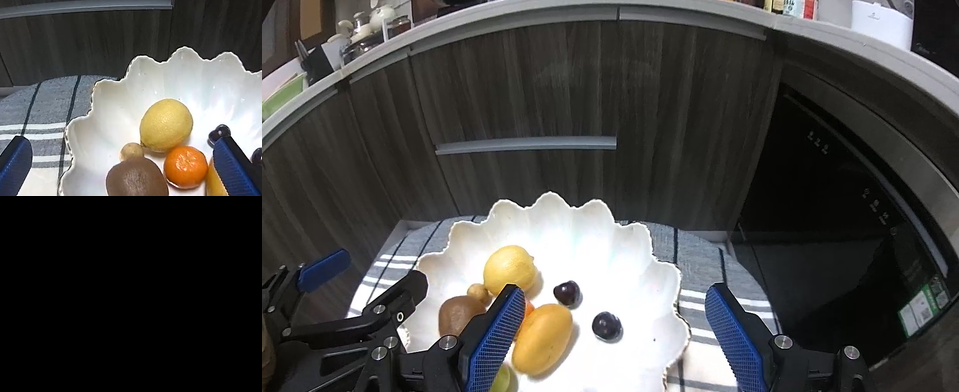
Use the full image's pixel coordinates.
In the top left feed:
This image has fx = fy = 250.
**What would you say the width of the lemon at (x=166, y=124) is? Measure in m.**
~0.054 m.

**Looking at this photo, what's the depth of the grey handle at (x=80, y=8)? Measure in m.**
~0.693 m.

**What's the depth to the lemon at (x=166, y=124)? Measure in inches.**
~9.7 in.

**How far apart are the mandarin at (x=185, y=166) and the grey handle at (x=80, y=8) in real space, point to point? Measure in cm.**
~57.7 cm.

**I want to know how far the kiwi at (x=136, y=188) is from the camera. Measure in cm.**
~19.6 cm.

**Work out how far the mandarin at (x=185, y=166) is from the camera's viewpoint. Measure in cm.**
~22.3 cm.

